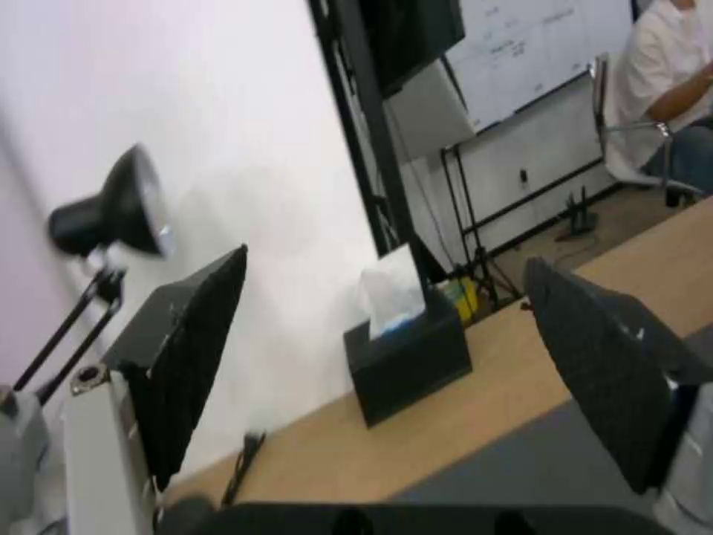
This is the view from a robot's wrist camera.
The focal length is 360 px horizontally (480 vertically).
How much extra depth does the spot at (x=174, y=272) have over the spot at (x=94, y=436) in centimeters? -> roughly 61.0 cm
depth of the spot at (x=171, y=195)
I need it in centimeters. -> roughly 65.1 cm
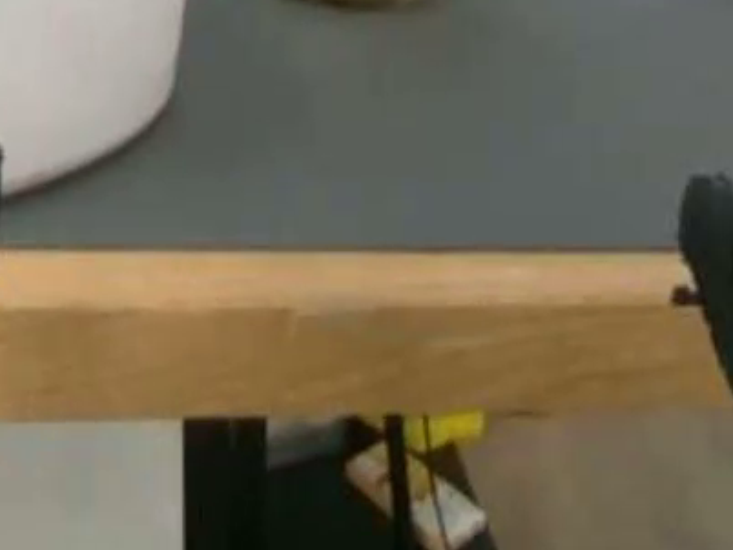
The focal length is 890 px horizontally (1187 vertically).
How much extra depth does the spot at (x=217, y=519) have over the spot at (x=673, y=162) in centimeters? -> roughly 85.2 cm
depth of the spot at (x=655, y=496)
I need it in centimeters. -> roughly 154.8 cm
